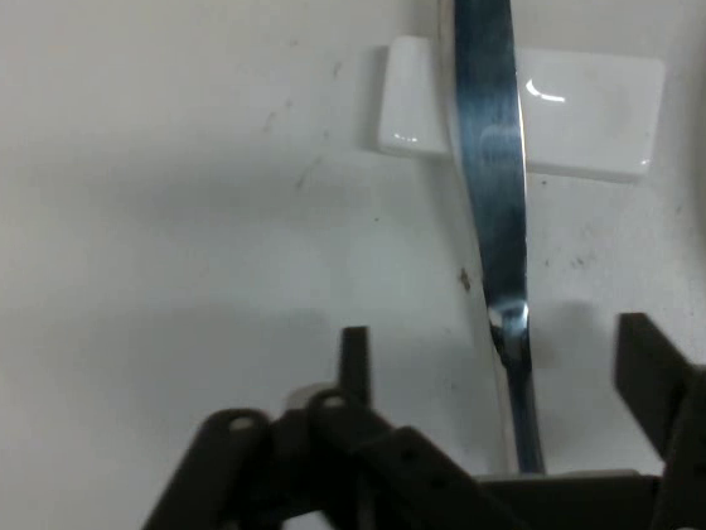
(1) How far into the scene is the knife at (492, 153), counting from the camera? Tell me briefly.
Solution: The knife at (492, 153) sits about 20.6 cm away.
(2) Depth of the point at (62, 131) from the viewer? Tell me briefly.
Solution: About 24.2 cm.
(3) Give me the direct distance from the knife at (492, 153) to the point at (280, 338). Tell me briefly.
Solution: Somewhere around 8.5 cm.
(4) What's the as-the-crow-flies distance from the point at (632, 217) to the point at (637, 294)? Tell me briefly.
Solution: That's roughly 2.2 cm.
